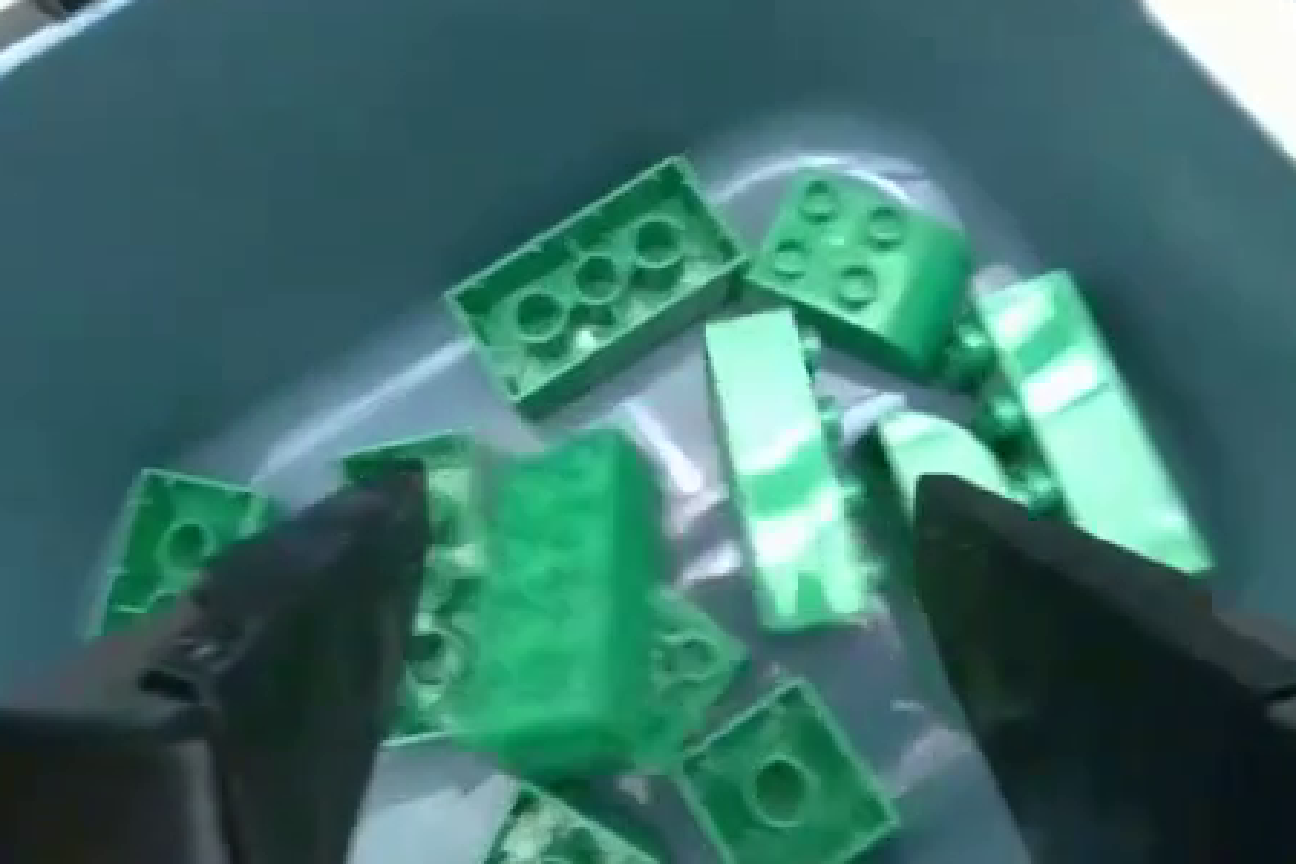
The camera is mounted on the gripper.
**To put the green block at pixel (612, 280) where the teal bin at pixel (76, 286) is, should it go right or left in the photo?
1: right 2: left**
2

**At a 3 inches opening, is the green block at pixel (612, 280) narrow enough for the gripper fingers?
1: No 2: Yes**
2

